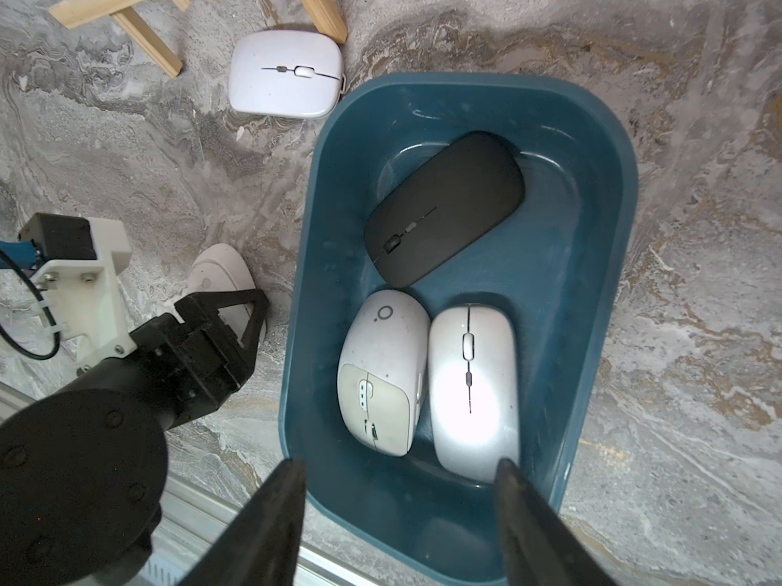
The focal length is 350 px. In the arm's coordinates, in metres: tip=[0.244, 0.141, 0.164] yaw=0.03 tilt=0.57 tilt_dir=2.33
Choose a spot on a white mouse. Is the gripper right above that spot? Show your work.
White mouse: pixel (383, 356)
Spot straight below the gripper: (485, 355)
Offset right in the picture ≈ -0.064 m
Offset up in the picture ≈ -0.004 m
Picture right, in the arm's axes = (cos(yaw), sin(yaw)) = (cos(0.03), sin(0.03)) = (1.000, 0.030)
Picture up, in the arm's axes = (-sin(yaw), cos(yaw)) = (-0.030, 1.000)
Move = offset right × picture right + offset up × picture up = -0.064 × (1.000, 0.030) + (-0.004) × (-0.030, 1.000) = (-0.064, -0.006) m
New position = tip + move = (0.244, 0.141) + (-0.064, -0.006) = (0.180, 0.135) m
Length of the move = √((-0.064)² + (-0.006)²) = 0.064 m
Lined up (within 0.02 m)? 0.064 ≥ 0.02, so no
